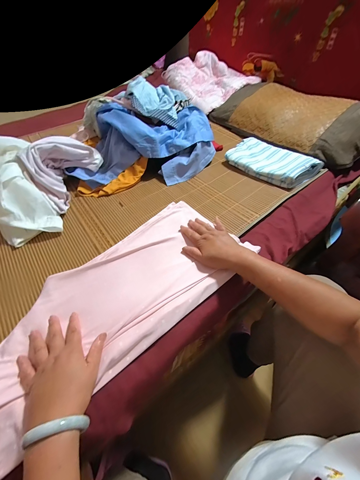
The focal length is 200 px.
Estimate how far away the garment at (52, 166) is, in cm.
59.3
